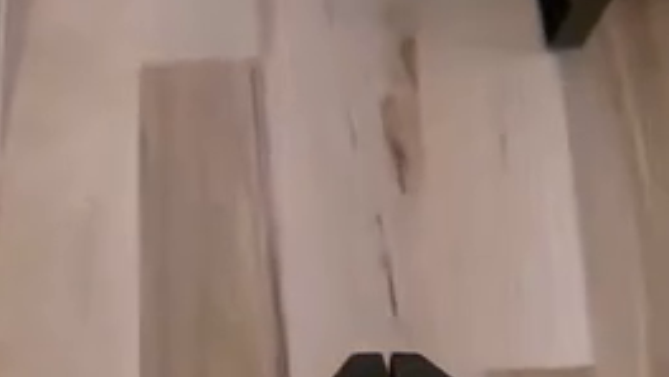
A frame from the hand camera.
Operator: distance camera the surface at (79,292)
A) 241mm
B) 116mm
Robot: A) 241mm
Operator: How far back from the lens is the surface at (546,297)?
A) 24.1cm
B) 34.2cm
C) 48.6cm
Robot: A) 24.1cm
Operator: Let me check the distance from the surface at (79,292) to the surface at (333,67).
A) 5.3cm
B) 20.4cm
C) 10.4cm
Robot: C) 10.4cm
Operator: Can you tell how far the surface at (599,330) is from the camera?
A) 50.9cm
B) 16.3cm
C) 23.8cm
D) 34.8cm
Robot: C) 23.8cm
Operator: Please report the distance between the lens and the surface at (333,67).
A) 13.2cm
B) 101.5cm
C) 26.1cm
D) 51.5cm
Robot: C) 26.1cm
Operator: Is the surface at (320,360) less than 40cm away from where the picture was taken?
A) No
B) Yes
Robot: B) Yes
